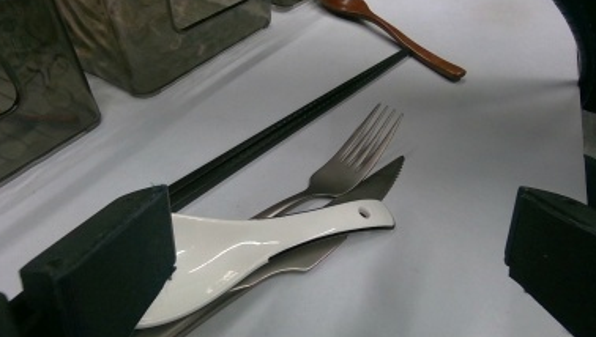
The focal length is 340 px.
(1) Let me know the depth of the fork at (353,155). (in cm) No need to be exact.
Solution: 20 cm
(2) Is the gap between the camera and the wooden spoon at (393,33) smaller than 70 cm? Yes or no?
Solution: Yes
(3) From this vantage point, how far off is the spot at pixel (145,51), in cm? No need to be exact.
Solution: 21 cm
(4) Give the 3D distance separating the wooden spoon at (393,33) and the black chopstick at (290,128). (in cm) No need to be exact.
Solution: 16 cm
(5) depth of the spot at pixel (407,137)
(in cm) No need to be exact.
Solution: 22 cm
(6) Is it the black chopstick at (290,128) or the white rice paddle at (259,249) that's farther from the camera?
Solution: The black chopstick
(7) If you stretched a string from the knife at (369,188) straight to the white rice paddle at (259,249), how long would it be, in cm? No need to be exact.
Solution: 7 cm
(8) How far off is the knife at (369,188) from whoever took this picture, in cm? No need to be exact.
Solution: 18 cm
